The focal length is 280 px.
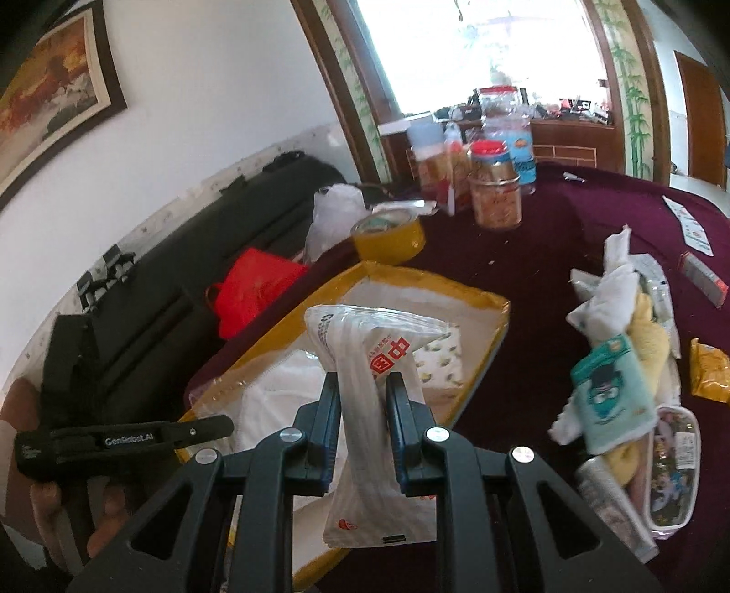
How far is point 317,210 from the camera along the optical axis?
1.001m

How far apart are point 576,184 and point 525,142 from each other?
170 mm

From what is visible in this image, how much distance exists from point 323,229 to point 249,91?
98.2cm

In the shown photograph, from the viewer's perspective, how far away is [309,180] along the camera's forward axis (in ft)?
4.409

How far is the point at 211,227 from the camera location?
3.477 ft

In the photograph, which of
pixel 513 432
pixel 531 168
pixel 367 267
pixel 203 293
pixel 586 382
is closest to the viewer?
pixel 586 382

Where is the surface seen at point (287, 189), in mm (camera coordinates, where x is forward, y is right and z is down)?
(1272, -377, -584)

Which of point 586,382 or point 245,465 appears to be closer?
point 245,465

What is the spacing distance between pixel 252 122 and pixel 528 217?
1.443 metres

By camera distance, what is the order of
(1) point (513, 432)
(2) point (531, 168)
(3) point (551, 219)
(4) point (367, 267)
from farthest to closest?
(2) point (531, 168)
(3) point (551, 219)
(4) point (367, 267)
(1) point (513, 432)

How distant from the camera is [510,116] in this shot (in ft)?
1.262

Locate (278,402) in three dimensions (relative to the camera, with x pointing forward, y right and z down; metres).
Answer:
(0.211, -0.069, 0.077)

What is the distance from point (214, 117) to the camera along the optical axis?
1.026 metres

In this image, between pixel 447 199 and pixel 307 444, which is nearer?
pixel 307 444

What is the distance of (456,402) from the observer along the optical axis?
0.170 m

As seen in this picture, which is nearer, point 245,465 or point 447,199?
point 245,465

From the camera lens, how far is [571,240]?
316 millimetres

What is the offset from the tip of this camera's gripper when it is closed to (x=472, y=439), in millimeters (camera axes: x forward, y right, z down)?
(51, 80, 62)

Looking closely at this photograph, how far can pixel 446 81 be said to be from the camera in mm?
1075

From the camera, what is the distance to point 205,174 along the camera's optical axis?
1.116 m

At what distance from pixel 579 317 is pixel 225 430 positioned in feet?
1.015

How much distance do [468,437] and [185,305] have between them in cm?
107.8

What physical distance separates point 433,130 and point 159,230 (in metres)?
1.215

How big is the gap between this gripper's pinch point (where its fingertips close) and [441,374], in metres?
0.096

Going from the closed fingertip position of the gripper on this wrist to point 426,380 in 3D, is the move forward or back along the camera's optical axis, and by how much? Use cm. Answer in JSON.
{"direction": "forward", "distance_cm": 7.4}

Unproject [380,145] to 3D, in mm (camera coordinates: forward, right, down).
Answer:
(1517, 104, -989)

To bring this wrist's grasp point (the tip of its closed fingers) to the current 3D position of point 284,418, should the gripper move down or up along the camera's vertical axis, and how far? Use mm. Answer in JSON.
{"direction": "down", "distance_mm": 52}
